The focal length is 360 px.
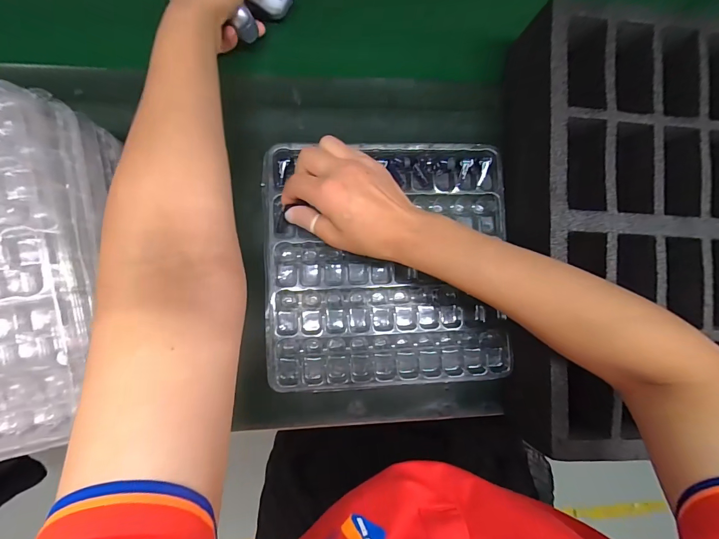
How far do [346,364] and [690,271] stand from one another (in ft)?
1.18

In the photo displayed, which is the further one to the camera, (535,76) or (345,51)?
(345,51)

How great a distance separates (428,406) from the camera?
395 millimetres

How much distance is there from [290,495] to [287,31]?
0.54 meters

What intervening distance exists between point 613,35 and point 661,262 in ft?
0.73

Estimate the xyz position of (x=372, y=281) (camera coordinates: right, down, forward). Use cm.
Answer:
(1.3, 1.2, 37.3)

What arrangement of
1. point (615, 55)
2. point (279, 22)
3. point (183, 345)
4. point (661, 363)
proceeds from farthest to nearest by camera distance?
point (279, 22)
point (615, 55)
point (661, 363)
point (183, 345)

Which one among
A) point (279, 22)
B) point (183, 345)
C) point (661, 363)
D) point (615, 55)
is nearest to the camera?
point (183, 345)

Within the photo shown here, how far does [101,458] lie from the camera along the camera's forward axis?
0.508 ft

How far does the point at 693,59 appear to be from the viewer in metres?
0.35

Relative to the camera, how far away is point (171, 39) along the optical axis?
0.875 feet

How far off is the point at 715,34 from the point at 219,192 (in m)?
0.49

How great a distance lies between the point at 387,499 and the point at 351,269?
8.12 inches

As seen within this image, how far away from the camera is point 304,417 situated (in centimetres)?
38.0

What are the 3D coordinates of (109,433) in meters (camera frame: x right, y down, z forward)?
(-0.111, 0.073, 0.159)

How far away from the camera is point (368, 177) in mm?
305

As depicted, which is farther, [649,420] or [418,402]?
[418,402]

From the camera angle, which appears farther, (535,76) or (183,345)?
(535,76)

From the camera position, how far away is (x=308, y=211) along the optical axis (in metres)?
0.33

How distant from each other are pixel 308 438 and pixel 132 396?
325 mm

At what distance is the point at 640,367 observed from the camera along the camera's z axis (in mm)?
249

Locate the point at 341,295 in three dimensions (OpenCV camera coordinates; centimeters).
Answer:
(-1.9, 2.7, 38.3)

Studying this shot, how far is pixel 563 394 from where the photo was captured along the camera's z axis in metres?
0.32
